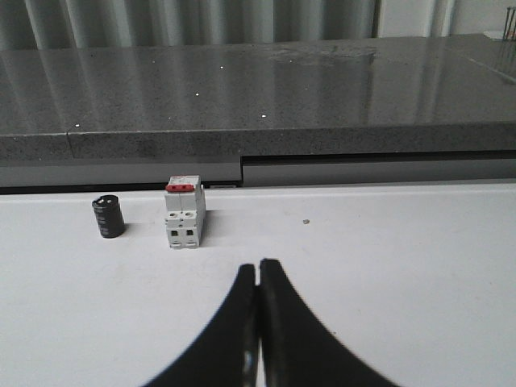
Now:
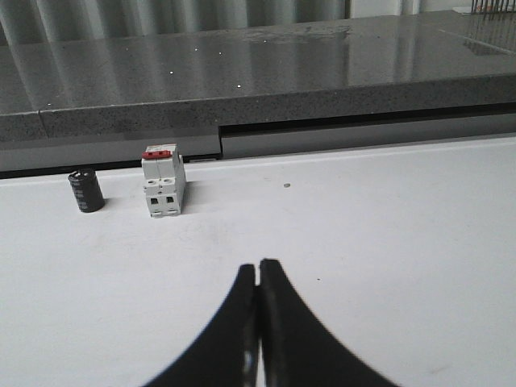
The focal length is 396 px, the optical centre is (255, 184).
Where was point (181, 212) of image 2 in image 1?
[200, 244]
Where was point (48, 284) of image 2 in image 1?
[69, 316]
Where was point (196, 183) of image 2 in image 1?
[215, 212]
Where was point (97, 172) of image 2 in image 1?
[119, 196]
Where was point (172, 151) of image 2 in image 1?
[195, 185]
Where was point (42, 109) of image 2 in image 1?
[70, 130]
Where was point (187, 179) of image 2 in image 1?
[207, 207]
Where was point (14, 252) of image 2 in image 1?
[37, 278]
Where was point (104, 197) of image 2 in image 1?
[125, 222]
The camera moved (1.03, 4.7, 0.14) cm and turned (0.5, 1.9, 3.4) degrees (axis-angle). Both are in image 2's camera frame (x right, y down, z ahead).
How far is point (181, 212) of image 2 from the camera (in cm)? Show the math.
Match in image 1: (200, 244)
Lens distortion: small
With the camera's turn undone = (200, 244) rotated by (-0.5, -1.9, -3.4) degrees = (190, 251)
Disparity in y = 251 − 212 = 39 px
Pixels from centre = 251 − 184 = 67 px
Depth = (focal length × move down − pixels from centre × move ahead) / disparity = (396 × 4.7 − 67 × 0.14) / 39 = (1861.2 − 9.38) / 39 = 1851.82 / 39 = 47.5 cm
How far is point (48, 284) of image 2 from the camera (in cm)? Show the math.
Match in image 1: (69, 316)
Lens distortion: small
With the camera's turn undone = (69, 316) rotated by (-0.5, -1.9, -3.4) degrees = (61, 333)
Disparity in y = 333 − 284 = 49 px
Pixels from centre = 333 − 184 = 149 px
Depth = (focal length × move down − pixels from centre × move ahead) / disparity = (396 × 4.7 − 149 × 0.14) / 49 = (1861.2 − 20.86) / 49 = 1840.34 / 49 = 37.6 cm
